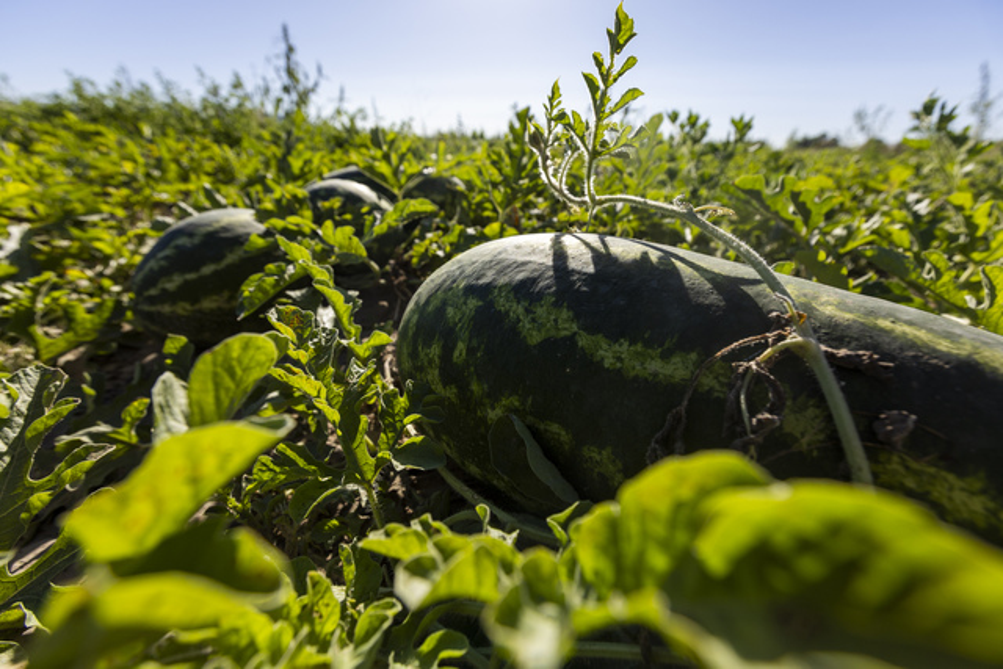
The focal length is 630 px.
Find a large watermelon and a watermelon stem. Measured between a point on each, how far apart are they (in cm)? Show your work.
Large watermelon: at (199, 276), depth ≈ 82.5 cm
Watermelon stem: at (497, 511), depth ≈ 46.0 cm
Offset across the image ≈ 44.2 cm
Depth offset = 82.5 − 46.0 = 36.5 cm
Straight-line distance = √(offset across the image² + depth offset²) = √(44.2² + 36.5²) = 57.3 cm
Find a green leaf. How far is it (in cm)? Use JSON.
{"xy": [168, 488], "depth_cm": 22.6}
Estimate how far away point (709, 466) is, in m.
0.214
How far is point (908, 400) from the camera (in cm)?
34.8
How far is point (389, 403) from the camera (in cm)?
46.9
